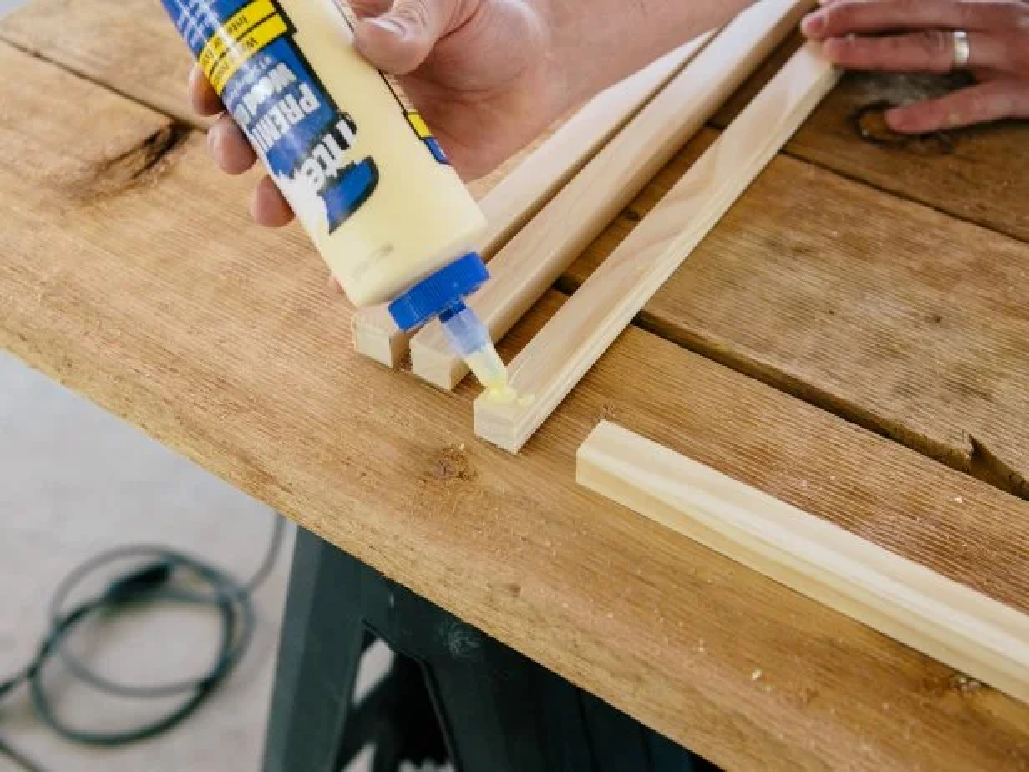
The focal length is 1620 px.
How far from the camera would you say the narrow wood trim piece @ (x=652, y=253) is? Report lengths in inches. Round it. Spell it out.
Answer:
Thirty inches.
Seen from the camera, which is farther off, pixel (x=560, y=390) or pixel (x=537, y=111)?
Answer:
Pixel (x=537, y=111).
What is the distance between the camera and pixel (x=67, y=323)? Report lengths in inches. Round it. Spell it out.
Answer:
Twenty-nine inches.
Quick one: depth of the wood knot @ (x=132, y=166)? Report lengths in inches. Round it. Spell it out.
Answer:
Thirty-two inches.
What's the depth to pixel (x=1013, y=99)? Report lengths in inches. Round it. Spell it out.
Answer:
Thirty-four inches.
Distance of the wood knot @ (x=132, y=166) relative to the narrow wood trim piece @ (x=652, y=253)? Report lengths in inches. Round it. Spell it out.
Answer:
Eleven inches.
